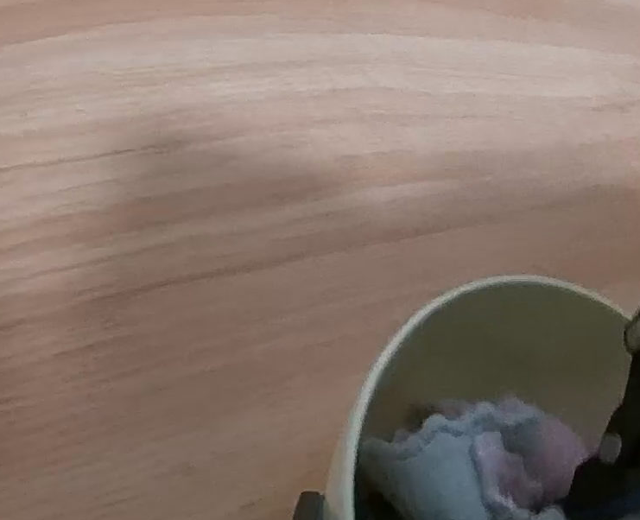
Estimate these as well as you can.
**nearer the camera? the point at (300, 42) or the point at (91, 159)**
the point at (91, 159)

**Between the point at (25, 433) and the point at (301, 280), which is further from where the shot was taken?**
the point at (301, 280)

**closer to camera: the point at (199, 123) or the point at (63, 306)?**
the point at (63, 306)

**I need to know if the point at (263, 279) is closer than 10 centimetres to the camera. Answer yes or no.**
no

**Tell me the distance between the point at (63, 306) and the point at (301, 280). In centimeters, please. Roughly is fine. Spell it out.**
nine centimetres

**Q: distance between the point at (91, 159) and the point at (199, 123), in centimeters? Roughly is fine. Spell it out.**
five centimetres

